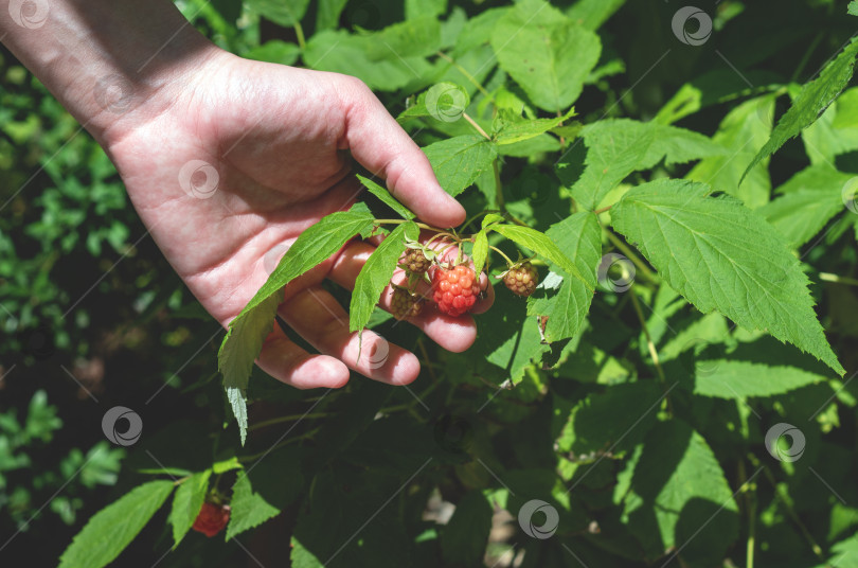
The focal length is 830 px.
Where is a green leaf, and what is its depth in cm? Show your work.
Pixel: (272, 297)
Edges: (224, 384), (355, 206)
Size in the image = √((355 − 224)² + (384 − 206)²) = 221 px
True size ≈ 8.6 cm
Depth = focal length × true size / size in the image = 830 × 8.6 / 221 = 32.3 cm
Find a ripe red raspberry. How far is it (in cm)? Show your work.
Pixel: (454, 289)
Edges: (454, 267), (456, 316)
Size in the image = √((456 − 454)² + (316 − 267)²) = 49 px
True size ≈ 1.9 cm
Depth = focal length × true size / size in the image = 830 × 1.9 / 49 = 32.2 cm
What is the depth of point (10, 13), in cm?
39.9
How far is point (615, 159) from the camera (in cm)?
35.2
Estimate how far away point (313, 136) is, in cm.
37.4
